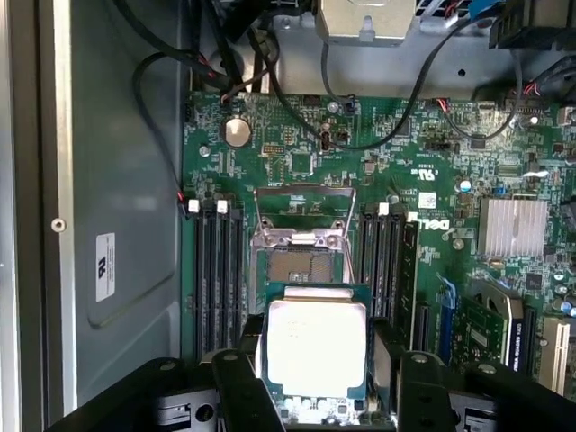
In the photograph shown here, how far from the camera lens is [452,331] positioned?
26.1 centimetres

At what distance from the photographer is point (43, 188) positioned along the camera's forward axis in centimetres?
11.6

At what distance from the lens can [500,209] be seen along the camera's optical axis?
256 mm

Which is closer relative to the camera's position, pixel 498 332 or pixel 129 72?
pixel 129 72

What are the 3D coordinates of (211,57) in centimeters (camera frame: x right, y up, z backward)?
(-5.9, 12.7, -27.5)

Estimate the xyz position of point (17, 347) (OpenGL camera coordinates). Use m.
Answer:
(-0.091, -0.043, -0.118)

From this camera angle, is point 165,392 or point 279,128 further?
point 279,128

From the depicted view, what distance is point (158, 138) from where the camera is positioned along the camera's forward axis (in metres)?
0.219

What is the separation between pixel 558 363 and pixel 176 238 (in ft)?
0.984

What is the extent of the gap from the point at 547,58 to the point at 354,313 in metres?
0.251

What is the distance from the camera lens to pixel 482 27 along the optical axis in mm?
268

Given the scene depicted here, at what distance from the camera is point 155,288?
0.225m

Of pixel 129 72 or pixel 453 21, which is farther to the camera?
pixel 453 21

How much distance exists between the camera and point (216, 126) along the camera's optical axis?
263 mm

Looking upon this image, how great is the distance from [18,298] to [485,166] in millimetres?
288

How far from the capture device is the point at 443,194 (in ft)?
0.875

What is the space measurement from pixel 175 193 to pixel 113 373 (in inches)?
4.93

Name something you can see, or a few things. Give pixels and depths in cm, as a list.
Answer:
- motherboard (296, 162): 26.5 cm
- finned heatsink (513, 226): 25.8 cm
- cpu (317, 346): 13.6 cm
